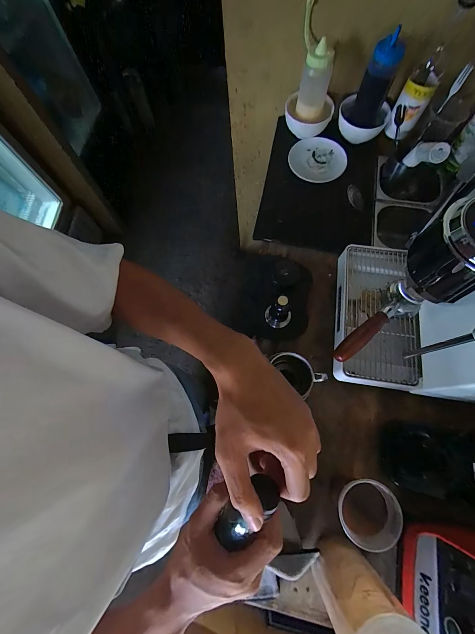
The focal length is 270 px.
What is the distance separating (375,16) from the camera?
0.631 metres

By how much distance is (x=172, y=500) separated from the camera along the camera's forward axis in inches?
14.16

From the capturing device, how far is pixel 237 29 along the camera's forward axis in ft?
2.342

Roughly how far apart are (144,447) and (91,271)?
0.198m

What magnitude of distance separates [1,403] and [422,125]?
3.249 ft

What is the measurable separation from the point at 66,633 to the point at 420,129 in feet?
3.493

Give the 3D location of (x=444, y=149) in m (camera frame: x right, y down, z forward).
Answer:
(0.413, -0.334, 0.535)

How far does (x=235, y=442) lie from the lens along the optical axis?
0.700 feet

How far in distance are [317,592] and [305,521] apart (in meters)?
0.102

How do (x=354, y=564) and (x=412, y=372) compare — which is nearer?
(x=354, y=564)

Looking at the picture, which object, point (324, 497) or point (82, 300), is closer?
point (82, 300)

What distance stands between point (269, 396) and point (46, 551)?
0.197m

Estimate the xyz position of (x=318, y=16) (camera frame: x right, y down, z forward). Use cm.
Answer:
(19.9, -73.6, 65.7)

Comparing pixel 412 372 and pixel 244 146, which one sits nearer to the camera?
pixel 412 372

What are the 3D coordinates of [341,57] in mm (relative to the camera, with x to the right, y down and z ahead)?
(280, -695, 718)

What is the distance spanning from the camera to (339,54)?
0.706 meters

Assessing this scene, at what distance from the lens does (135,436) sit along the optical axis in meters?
0.290

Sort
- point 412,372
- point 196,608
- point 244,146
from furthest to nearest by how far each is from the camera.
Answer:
1. point 244,146
2. point 412,372
3. point 196,608

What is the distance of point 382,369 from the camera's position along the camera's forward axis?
0.506 meters

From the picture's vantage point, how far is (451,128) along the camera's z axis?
674mm

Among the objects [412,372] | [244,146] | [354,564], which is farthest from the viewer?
[244,146]

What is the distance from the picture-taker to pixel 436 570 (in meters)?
0.378

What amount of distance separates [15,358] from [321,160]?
2.746ft
